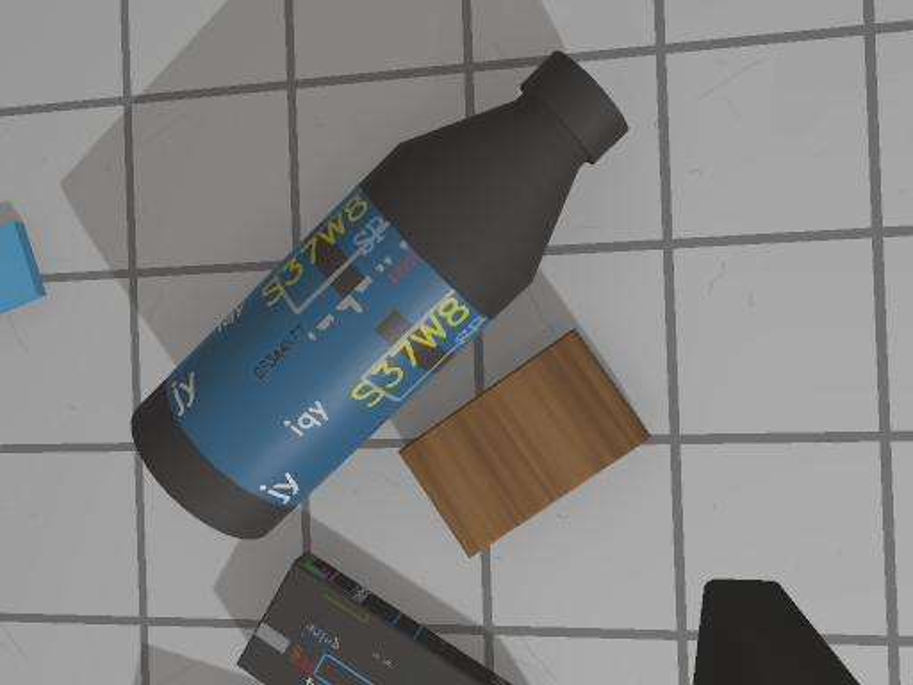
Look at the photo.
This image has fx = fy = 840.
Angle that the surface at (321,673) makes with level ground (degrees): 0°
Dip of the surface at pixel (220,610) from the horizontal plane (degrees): 0°
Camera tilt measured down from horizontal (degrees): 80°
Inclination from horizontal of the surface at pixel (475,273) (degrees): 41°
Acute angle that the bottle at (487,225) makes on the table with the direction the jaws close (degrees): 45°
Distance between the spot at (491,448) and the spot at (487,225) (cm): 7.2 centimetres
